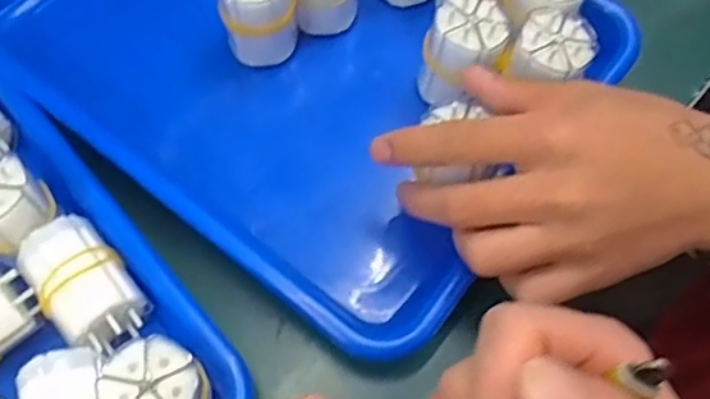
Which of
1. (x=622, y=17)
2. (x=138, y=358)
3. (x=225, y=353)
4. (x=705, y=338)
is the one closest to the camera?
(x=138, y=358)

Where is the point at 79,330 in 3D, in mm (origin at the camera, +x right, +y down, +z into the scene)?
(-122, 58, 322)

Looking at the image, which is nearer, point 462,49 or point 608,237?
point 608,237

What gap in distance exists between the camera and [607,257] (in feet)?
1.032

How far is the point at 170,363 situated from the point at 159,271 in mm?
62

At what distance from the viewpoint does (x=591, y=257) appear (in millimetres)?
315

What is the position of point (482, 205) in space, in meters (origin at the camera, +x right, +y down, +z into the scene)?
(0.055, 0.002, 0.312)

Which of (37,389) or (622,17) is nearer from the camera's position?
(37,389)

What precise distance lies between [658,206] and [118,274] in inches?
9.42

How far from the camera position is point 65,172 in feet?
1.210

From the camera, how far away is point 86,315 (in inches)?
12.56

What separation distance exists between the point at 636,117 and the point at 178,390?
8.72 inches

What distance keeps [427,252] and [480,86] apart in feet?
0.290

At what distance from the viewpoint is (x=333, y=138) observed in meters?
0.408

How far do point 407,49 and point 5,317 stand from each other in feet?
0.849

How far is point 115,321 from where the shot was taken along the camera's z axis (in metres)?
0.326

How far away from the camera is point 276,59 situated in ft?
1.372

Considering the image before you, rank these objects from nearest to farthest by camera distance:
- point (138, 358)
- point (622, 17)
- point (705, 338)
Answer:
point (138, 358) → point (622, 17) → point (705, 338)

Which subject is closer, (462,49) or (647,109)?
(647,109)

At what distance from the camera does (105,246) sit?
34.6 centimetres

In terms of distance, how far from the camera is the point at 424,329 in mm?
335

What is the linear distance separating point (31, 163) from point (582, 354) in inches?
11.84

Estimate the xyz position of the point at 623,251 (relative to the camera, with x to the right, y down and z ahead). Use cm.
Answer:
(11.5, 2.2, 31.3)
